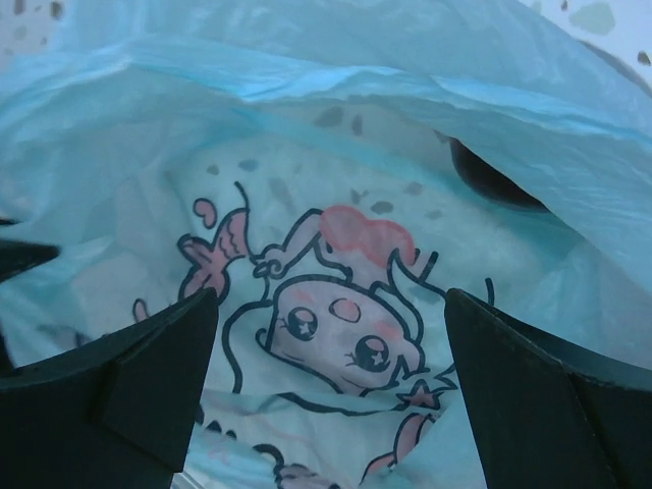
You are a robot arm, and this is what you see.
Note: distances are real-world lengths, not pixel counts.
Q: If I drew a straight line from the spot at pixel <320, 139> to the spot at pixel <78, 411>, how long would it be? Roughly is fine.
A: 9 inches
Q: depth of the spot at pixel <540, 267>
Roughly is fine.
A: 9 inches
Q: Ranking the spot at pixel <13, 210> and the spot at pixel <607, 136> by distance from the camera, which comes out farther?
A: the spot at pixel <13, 210>
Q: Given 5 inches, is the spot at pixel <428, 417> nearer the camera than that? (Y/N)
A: N
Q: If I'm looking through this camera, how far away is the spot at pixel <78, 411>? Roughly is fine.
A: 3 inches
